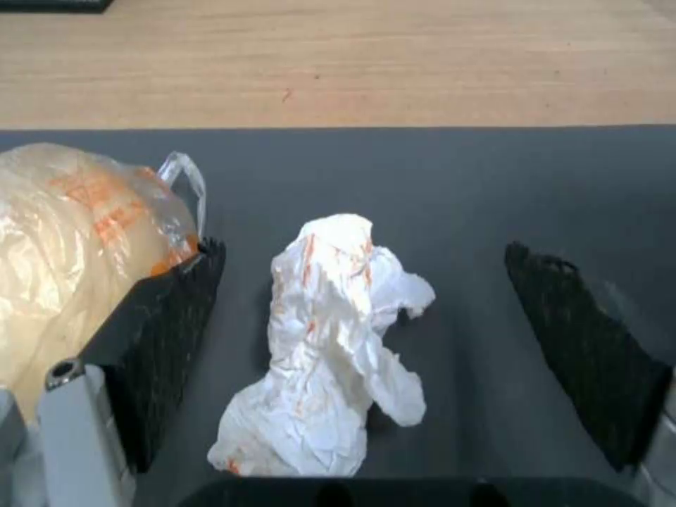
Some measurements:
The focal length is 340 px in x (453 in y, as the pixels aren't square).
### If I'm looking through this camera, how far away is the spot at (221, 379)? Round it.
12 cm

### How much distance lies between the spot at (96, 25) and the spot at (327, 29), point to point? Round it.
19 cm

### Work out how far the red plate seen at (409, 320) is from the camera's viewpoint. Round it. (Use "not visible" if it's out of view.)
not visible

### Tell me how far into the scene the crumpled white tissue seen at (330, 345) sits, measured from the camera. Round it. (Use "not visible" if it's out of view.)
10 cm

